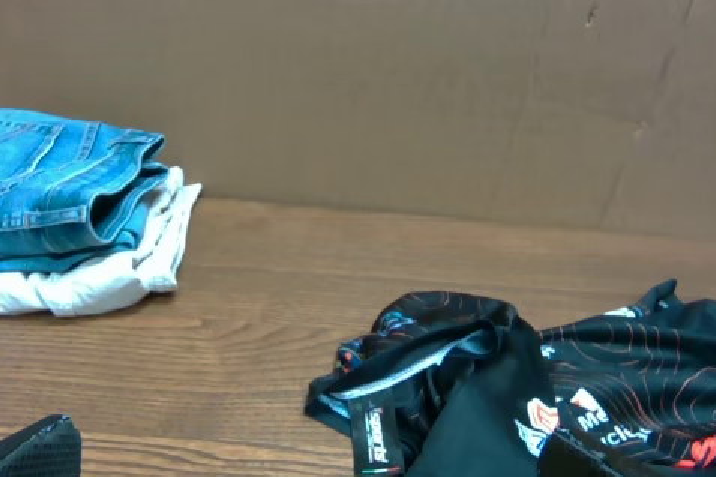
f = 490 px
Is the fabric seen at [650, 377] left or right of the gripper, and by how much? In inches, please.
9.5 inches right
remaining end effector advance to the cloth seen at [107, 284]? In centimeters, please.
approximately 26.2 centimeters
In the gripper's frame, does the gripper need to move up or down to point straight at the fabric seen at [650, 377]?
down
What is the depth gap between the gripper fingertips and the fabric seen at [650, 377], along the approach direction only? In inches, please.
approximately 8.2 inches
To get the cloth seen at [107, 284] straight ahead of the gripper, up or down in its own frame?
down
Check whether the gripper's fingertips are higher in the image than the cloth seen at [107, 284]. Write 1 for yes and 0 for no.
0
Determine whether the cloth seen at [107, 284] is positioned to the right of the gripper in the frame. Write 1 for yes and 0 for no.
0
